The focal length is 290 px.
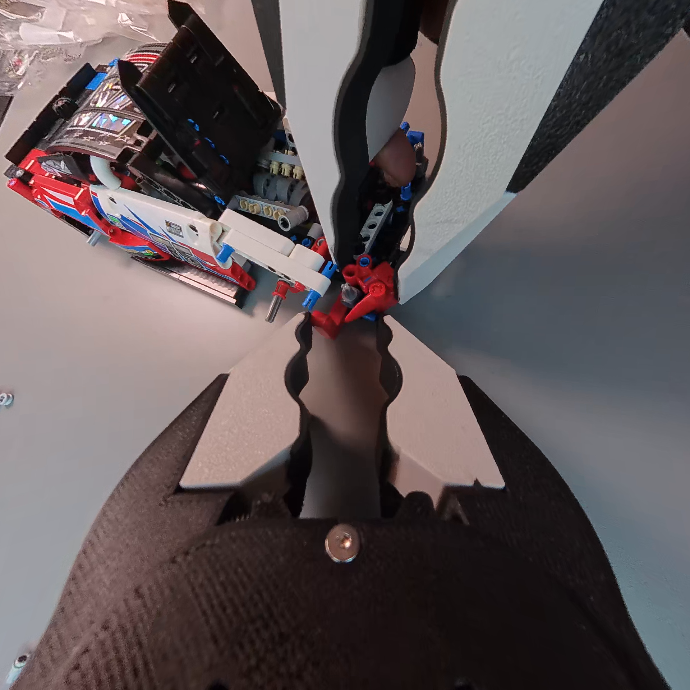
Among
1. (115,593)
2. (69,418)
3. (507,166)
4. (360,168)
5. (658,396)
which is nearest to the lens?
(115,593)

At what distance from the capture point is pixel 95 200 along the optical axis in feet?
0.554

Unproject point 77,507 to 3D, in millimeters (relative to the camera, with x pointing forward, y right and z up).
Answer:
(159, -147, -90)

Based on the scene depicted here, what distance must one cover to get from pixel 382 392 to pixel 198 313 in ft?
0.414

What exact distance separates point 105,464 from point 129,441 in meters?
0.018

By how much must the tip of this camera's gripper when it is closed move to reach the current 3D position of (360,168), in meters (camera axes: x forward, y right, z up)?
(-0.053, 0.005, 0.047)

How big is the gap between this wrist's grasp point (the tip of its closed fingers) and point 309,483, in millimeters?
84

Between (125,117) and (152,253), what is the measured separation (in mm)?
73

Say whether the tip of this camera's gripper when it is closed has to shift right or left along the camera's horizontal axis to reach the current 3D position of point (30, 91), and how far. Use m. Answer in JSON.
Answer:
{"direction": "left", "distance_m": 0.348}

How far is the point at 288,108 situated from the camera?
0.290 feet

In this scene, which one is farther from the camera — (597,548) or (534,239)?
(534,239)

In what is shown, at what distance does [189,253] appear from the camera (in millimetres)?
162

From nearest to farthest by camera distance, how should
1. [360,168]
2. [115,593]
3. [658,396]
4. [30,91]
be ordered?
[115,593], [360,168], [658,396], [30,91]

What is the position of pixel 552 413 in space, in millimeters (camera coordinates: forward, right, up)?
(127, 92, -30)

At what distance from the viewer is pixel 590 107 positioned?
0.186ft

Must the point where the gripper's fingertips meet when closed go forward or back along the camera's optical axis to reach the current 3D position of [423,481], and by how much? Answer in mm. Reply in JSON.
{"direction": "back", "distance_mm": 87}

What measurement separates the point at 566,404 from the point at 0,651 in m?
0.297

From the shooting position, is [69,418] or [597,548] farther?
[69,418]

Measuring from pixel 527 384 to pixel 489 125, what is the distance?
108 mm

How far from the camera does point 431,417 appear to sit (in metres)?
0.080

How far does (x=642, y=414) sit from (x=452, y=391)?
0.319ft

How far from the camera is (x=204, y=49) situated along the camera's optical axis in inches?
4.62

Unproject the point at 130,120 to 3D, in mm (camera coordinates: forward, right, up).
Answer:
(138, -102, 107)

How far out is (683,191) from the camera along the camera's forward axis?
14.5 cm

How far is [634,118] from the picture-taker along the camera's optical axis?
162 millimetres

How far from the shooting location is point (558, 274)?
0.145 meters

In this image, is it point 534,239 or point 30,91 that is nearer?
point 534,239
